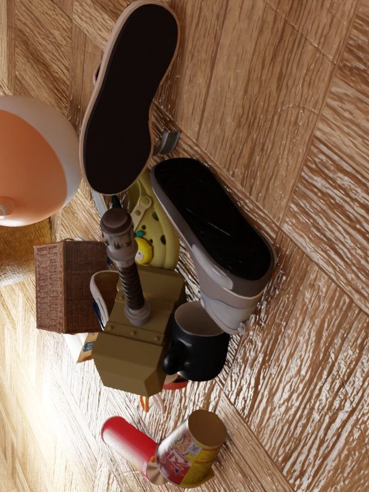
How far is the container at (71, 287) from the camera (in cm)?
128.8
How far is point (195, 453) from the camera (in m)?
0.984
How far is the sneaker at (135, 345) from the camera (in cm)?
112.2
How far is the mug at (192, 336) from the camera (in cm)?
92.7
